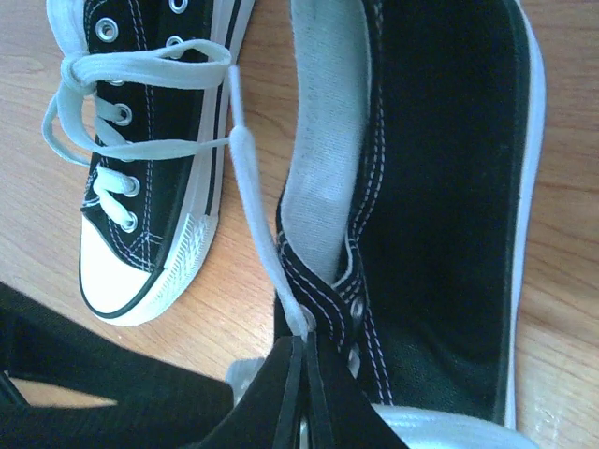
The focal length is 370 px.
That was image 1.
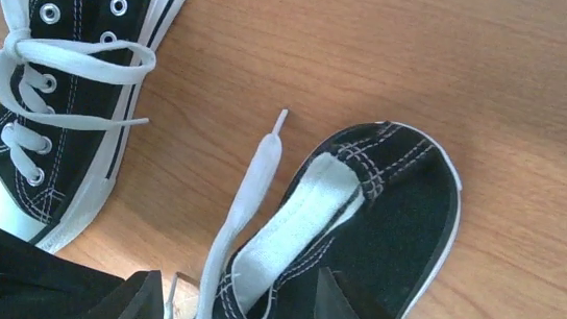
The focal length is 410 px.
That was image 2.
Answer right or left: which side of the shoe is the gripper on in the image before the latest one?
right
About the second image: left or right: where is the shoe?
left
